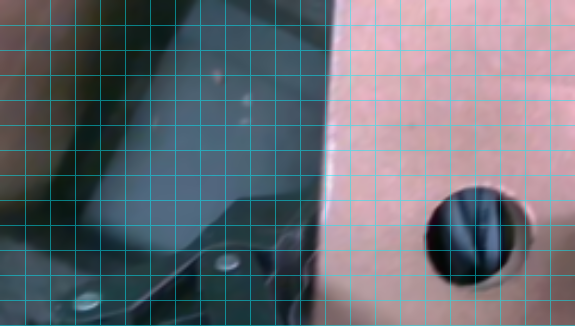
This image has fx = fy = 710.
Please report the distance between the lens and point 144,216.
23.4 inches
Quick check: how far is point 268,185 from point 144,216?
4.0 inches
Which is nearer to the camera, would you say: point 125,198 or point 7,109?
point 7,109
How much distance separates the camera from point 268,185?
23.3 inches
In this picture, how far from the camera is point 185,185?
23.3 inches
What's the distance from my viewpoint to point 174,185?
23.3 inches
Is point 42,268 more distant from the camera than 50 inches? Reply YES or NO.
NO
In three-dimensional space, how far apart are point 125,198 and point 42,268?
4.5 inches
